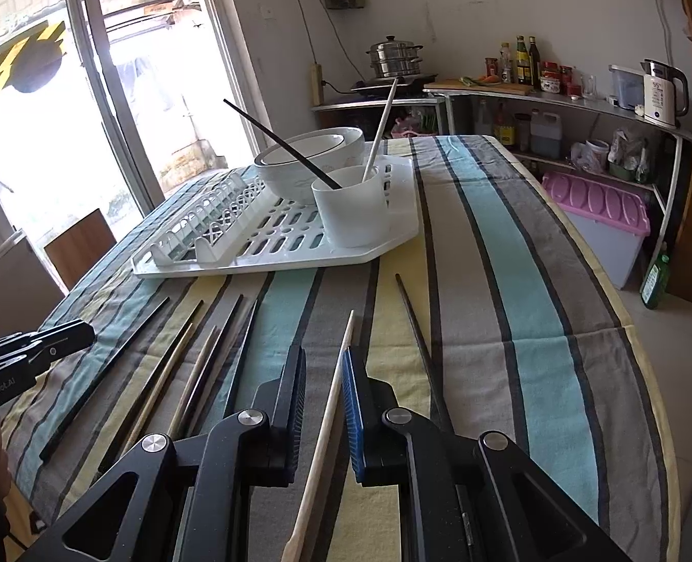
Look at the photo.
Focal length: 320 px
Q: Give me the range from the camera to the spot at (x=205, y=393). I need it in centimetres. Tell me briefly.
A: From the viewpoint of this photo, the spot at (x=205, y=393) is 20.8 centimetres away.
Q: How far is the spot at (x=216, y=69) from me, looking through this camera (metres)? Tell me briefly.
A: From where the picture was taken, the spot at (x=216, y=69) is about 1.256 metres away.
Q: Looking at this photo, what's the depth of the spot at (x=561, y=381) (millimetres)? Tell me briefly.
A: Along the camera's viewing axis, the spot at (x=561, y=381) is 162 millimetres out.
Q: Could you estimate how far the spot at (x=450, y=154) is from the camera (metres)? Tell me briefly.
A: The distance between the lens and the spot at (x=450, y=154) is 0.494 metres.
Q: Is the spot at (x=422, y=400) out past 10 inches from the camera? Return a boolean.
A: False
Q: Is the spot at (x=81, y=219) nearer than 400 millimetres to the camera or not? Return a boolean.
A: False
